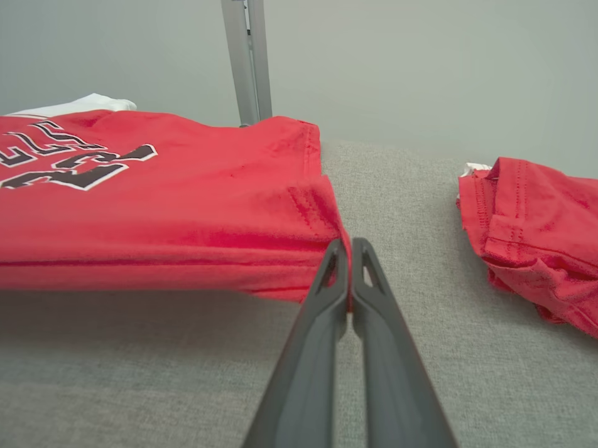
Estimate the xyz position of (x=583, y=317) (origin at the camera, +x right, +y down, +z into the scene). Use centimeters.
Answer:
(15.6, 5.2, 14.9)

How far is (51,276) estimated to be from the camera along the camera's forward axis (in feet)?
0.45

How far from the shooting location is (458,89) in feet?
1.86

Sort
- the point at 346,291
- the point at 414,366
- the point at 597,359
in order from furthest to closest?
the point at 597,359 > the point at 346,291 > the point at 414,366

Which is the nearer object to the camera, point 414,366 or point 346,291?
point 414,366

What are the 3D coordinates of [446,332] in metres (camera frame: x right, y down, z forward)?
(0.085, 0.063, 0.169)

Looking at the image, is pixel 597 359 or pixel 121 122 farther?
pixel 121 122

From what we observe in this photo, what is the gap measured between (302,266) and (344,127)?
2.000ft

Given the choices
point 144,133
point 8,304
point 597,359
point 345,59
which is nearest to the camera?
point 597,359

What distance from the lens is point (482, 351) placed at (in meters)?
0.16

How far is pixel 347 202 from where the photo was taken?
260mm

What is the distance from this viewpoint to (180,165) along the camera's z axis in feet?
0.75

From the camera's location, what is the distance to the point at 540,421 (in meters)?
0.13

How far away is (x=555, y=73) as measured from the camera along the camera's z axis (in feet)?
1.66

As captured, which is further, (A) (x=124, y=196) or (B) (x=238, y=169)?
(B) (x=238, y=169)

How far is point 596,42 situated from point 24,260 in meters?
0.79

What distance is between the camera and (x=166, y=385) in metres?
0.16

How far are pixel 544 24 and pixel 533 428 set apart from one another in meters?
0.64

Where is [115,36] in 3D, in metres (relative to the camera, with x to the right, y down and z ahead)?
(-0.360, -0.371, 0.638)

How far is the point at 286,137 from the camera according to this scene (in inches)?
9.74

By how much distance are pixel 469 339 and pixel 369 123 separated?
0.57 meters

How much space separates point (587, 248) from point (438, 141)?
55.5 cm

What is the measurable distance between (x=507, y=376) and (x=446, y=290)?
57 millimetres
